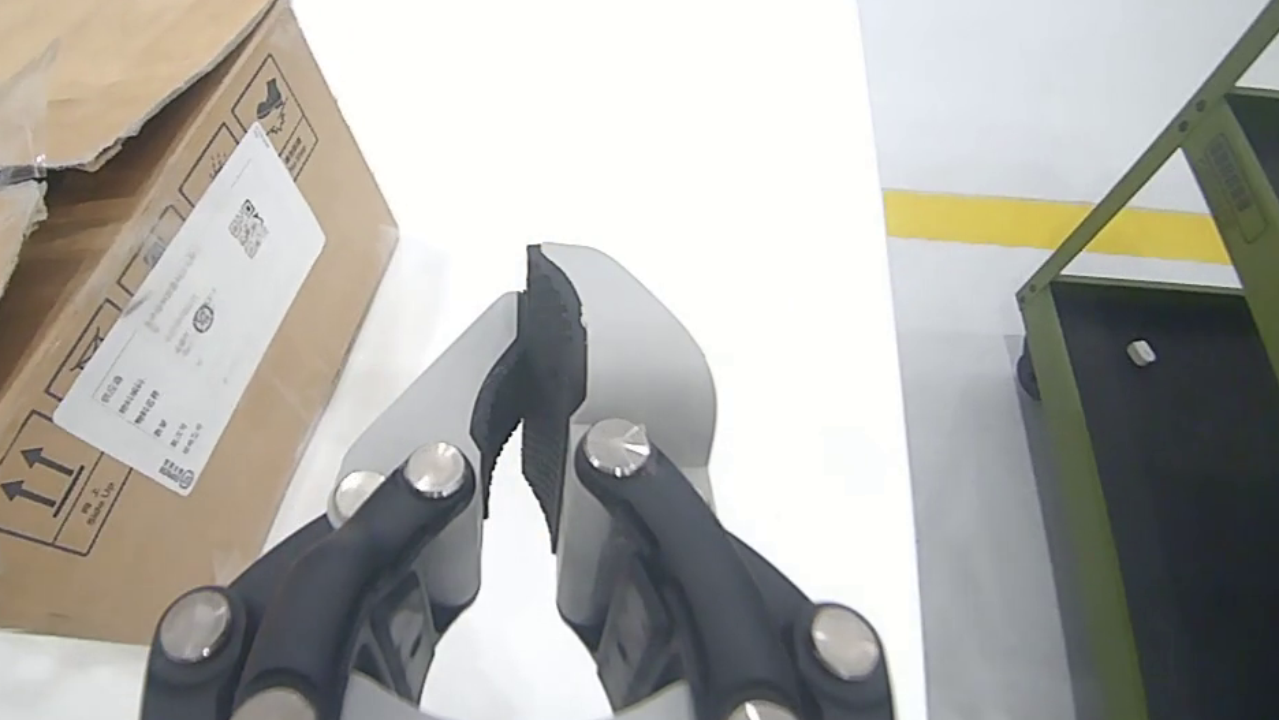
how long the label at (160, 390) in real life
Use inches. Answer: 5.1 in, roughly.
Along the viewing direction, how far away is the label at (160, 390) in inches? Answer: It's 9.1 in away.
